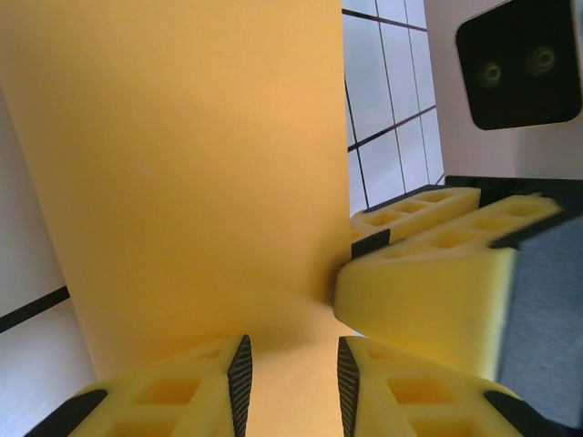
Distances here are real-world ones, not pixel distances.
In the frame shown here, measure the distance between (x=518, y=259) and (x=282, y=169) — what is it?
5.5 cm

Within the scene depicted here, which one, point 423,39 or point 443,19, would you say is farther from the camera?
point 443,19

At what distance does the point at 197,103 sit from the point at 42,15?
1.18 inches

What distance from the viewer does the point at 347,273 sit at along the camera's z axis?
3.58 inches

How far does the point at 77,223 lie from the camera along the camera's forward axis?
0.077 metres

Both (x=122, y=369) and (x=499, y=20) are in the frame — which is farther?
(x=499, y=20)

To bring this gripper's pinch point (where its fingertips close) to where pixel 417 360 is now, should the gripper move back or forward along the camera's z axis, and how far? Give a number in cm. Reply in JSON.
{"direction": "back", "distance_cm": 1.9}

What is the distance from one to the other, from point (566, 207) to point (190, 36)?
0.320ft

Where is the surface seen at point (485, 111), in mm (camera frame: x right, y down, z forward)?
(74, -41, 135)

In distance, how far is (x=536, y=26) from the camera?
109 millimetres

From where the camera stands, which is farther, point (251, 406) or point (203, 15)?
point (251, 406)

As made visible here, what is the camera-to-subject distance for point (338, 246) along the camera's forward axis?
9.6 cm

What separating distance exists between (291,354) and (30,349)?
7.4 centimetres

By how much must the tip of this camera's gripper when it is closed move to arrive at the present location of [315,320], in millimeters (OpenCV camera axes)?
(6, -7, 4)

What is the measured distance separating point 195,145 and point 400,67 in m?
0.368

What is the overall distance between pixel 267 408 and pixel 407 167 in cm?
33.7

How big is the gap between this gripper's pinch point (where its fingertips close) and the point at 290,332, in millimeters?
5

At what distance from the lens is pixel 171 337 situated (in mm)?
87

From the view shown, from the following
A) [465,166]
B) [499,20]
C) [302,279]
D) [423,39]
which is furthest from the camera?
[465,166]

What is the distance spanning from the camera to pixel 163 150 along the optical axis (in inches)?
2.96

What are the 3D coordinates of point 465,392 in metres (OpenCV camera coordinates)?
(0.031, 0.030, 0.063)

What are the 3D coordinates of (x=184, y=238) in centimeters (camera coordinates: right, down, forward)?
(-2.4, 0.4, 8.1)

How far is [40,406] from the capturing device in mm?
103

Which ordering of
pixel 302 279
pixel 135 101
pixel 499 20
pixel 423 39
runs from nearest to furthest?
1. pixel 135 101
2. pixel 302 279
3. pixel 499 20
4. pixel 423 39

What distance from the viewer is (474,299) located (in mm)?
79

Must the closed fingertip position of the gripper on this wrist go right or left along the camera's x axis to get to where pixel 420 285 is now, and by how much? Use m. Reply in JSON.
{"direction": "right", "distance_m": 0.029}

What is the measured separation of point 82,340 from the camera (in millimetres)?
113
